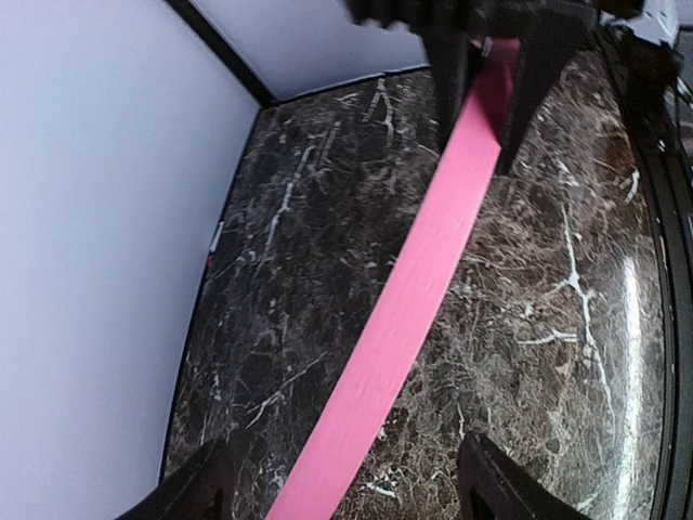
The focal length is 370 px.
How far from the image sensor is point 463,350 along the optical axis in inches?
15.95

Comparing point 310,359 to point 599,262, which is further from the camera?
point 310,359

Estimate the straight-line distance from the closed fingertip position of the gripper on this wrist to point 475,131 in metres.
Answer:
0.128

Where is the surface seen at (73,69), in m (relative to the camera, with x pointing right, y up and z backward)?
(-0.421, 0.305, -0.432)

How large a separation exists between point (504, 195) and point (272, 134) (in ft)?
1.605

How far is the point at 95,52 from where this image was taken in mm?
463

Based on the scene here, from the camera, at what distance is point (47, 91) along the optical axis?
1.308 ft

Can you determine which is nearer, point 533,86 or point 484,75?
point 533,86

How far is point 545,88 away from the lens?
0.106 m

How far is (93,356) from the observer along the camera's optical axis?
18.83 inches

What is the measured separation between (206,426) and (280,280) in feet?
0.874

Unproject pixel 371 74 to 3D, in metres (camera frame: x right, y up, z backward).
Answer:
(0.070, 0.379, -0.686)

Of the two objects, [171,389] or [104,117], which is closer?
[104,117]

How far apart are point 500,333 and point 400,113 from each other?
1.318ft

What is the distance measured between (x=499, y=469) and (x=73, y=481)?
2.082 ft

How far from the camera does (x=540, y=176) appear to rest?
0.438 metres

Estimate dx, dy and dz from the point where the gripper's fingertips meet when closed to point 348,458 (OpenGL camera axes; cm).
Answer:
(0.1, -1.3, -2.1)

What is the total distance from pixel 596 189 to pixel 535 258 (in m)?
0.132

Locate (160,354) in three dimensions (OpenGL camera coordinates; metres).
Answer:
(-0.310, -0.164, -0.589)

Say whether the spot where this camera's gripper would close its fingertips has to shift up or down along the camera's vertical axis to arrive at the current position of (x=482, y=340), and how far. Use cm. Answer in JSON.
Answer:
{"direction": "down", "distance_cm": 3.7}

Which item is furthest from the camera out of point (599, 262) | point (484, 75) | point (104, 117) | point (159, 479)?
point (159, 479)

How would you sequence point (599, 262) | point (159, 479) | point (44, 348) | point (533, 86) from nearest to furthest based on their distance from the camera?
point (533, 86), point (599, 262), point (44, 348), point (159, 479)

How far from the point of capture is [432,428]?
0.385m

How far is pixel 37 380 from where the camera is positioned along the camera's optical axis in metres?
0.391

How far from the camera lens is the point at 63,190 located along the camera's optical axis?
0.443m

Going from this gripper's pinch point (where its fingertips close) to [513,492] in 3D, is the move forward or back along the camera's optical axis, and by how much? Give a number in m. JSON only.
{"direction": "back", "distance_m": 0.033}

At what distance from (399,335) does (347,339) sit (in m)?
0.366
